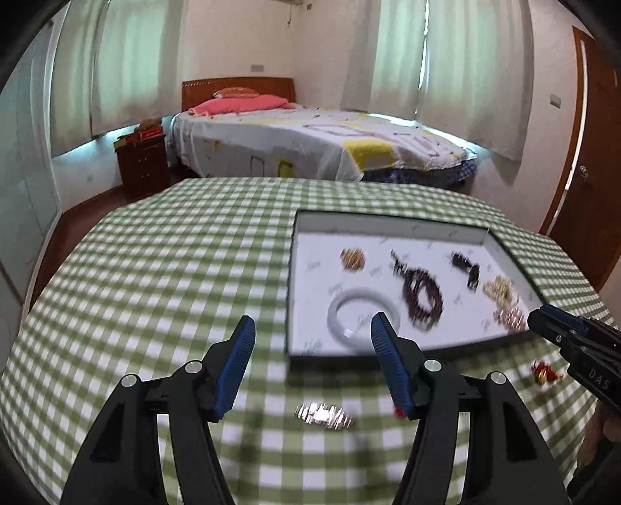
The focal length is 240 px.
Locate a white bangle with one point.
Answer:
(363, 317)

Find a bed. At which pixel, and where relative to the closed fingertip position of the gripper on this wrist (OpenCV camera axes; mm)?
[311, 144], offset (-7, -365, 496)

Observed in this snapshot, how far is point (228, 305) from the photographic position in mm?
224

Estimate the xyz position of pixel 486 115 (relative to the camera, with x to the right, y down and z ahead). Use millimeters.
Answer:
(1206, -1007, 1104)

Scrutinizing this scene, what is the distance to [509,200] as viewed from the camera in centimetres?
129.0

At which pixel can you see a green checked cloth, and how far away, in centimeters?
[175, 272], 25.2 centimeters

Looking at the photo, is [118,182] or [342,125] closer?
[342,125]

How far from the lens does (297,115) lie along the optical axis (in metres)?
1.251

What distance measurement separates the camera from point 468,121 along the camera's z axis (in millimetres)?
1206

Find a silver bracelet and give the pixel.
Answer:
(324, 416)

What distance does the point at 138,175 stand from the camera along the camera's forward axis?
1.503 metres

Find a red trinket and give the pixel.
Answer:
(545, 373)

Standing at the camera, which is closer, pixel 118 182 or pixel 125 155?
pixel 125 155

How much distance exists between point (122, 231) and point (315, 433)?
0.418m

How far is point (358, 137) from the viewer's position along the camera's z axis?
674 mm

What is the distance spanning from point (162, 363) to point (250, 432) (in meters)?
0.098

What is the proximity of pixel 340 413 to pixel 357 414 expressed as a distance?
0.043 feet

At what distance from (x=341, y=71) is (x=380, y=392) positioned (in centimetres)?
264.9

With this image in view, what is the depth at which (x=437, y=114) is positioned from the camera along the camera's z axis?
1375mm

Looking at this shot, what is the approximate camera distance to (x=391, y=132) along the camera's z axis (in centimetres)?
103.6

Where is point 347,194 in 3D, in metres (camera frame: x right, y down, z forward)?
(0.068, -0.133, 0.468)

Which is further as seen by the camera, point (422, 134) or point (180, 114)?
point (180, 114)

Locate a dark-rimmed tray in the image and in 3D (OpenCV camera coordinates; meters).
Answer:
(388, 223), at (0.108, -0.052, 0.328)
